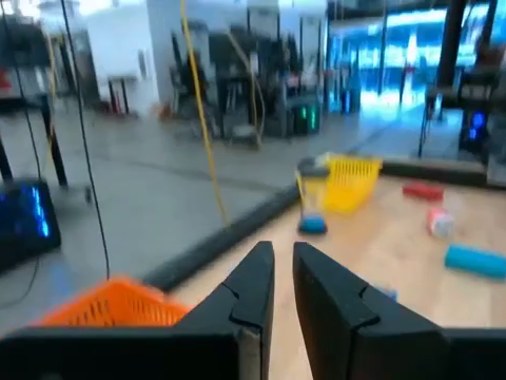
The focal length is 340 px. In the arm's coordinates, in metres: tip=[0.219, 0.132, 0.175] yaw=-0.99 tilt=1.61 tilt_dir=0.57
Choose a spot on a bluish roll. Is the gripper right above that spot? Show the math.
Bluish roll: pixel (483, 263)
Where the gripper would land: below the picture
Error right in the picture ~ 0.251 m
Error up in the picture ~ 0.251 m
Picture right, in the arm's axes = (cos(yaw), sin(yaw)) = (cos(-0.99), sin(-0.99)) = (0.549, -0.836)
Picture up, in the arm's axes = (-sin(yaw), cos(yaw)) = (0.836, 0.549)
Move = error right * picture right + error up * picture up = 0.251 * (0.549, -0.836) + 0.251 * (0.836, 0.549) = (0.348, -0.072) m
Goal = tip + move = (0.219, 0.132) + (0.348, -0.072) = (0.567, 0.060) m
Distance to move = sqrt(0.348**2 + (-0.072)**2) = 0.355 m
Lined up (within 0.02 m)? 0.355 >= 0.02, so no
